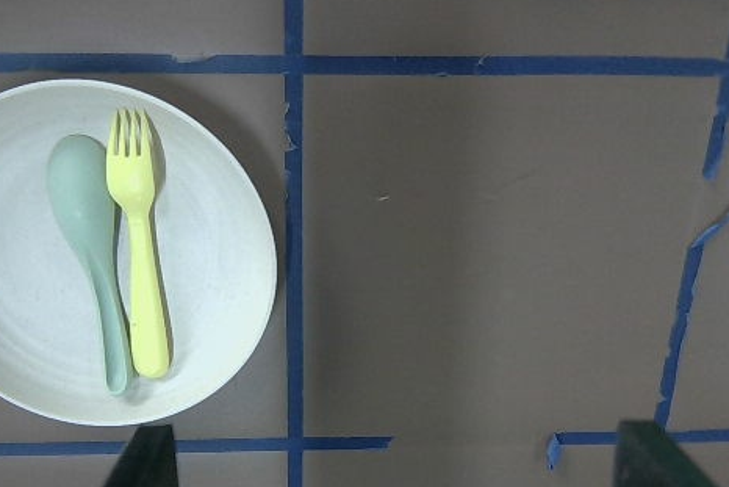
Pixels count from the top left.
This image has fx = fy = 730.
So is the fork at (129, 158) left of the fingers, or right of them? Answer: The lateral correction needed for the fork at (129, 158) is to the left.
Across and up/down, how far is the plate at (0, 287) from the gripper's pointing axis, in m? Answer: To line the gripper up with the plate at (0, 287) in its own frame, it should move 0.215 meters to the left and 0.030 meters down.
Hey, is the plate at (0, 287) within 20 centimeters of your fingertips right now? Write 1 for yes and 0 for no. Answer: 0
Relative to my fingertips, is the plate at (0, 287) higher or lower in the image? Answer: In the image, the plate at (0, 287) appears higher than the fingertips.
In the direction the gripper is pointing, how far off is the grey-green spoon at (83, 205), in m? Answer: In the pointing direction, the distance still to close between the jaws and the grey-green spoon at (83, 205) is 0.245 meters.
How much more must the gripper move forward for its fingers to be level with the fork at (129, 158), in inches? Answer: The forward distance from the fingertips along the approach axis to the fork at (129, 158) is 9.5 inches.
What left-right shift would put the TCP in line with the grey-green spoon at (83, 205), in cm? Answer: The lateral move that lines the hand up with the grey-green spoon at (83, 205) is 15.7 centimeters to the left.
